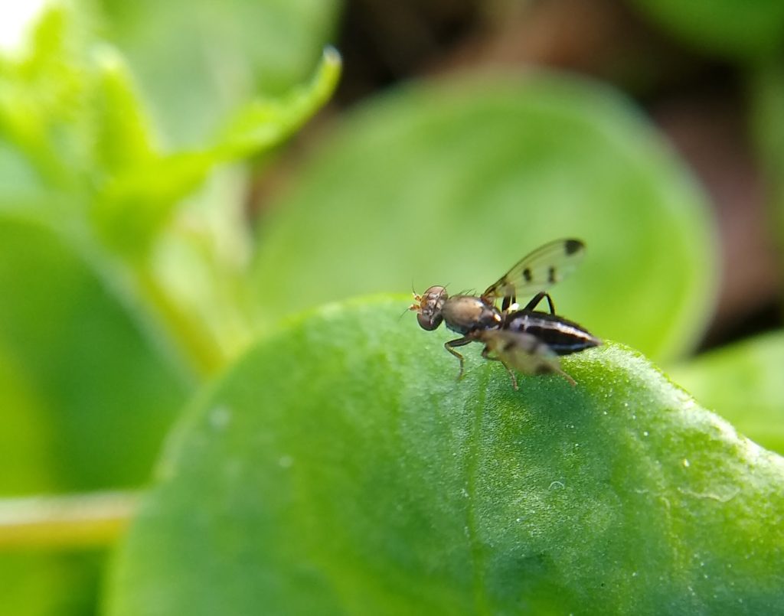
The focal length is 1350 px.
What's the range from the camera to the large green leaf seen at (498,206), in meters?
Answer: around 0.047 m
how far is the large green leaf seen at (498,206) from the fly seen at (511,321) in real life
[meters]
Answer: around 0.020 m
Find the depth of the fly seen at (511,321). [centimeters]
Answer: around 2.8 cm
